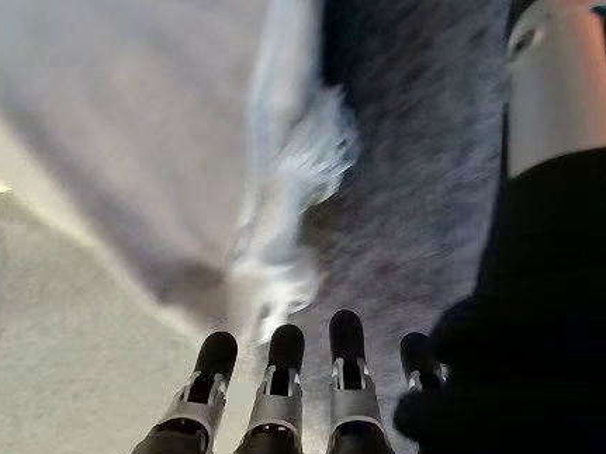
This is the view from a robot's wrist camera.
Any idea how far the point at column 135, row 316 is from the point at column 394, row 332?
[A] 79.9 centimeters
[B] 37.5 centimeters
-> [B] 37.5 centimeters
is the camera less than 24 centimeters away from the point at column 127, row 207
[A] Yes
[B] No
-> [A] Yes
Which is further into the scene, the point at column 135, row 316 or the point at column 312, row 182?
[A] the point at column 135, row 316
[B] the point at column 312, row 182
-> [A] the point at column 135, row 316
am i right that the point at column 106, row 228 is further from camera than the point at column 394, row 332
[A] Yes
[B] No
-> [B] No
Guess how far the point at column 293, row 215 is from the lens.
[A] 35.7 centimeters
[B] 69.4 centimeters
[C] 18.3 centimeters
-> [C] 18.3 centimeters
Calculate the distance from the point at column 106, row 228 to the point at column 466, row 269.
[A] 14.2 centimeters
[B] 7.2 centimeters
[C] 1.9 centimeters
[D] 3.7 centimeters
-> [A] 14.2 centimeters
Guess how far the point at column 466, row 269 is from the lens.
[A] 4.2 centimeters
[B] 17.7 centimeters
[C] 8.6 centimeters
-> [B] 17.7 centimeters
